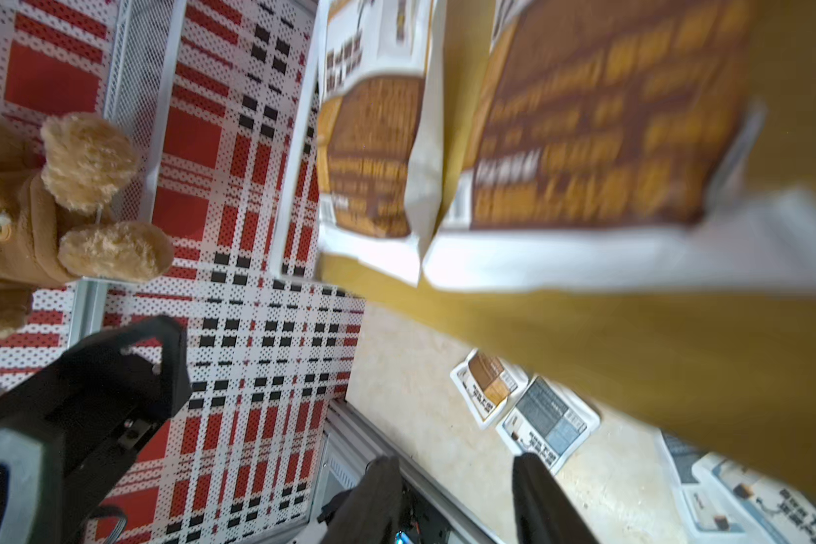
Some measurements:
The yellow cloth at (786,382): left or right of the hand?
[A] left
[B] right
Answer: B
From where this photo was taken, how far away is the yellow cloth at (786,382)?
[A] 6.4 cm
[B] 3.0 cm
[C] 1.4 cm
Answer: A
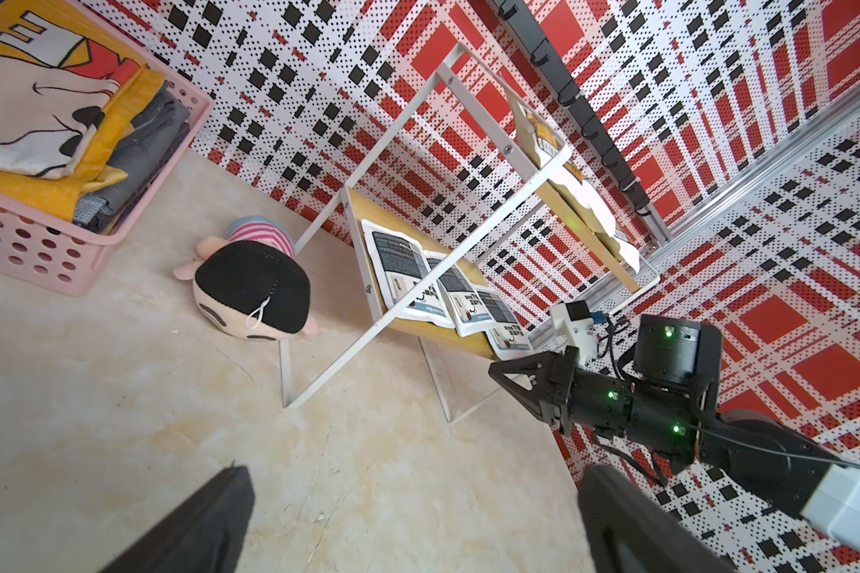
The pink basket at (30,240): left or right of the hand?
[A] left
[B] right
Answer: A
From where this photo was taken, how far away is the pink basket at (30,240)?
[A] 55.1 cm
[B] 26.4 cm
[C] 18.3 cm
[D] 38.1 cm
Answer: B
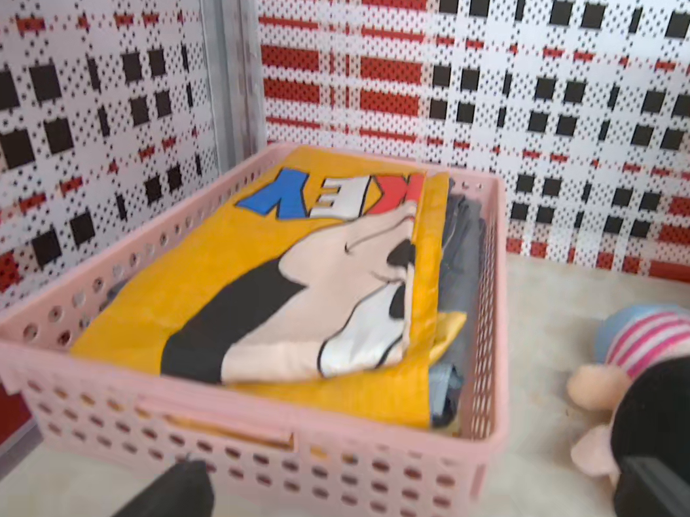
The pink basket at (389,476): left or right of the hand?
[A] right
[B] left
Answer: B
From where this photo was taken, how far away is the yellow cloth at (237,239)?
[A] 18.9 cm
[B] 30.4 cm
Answer: B
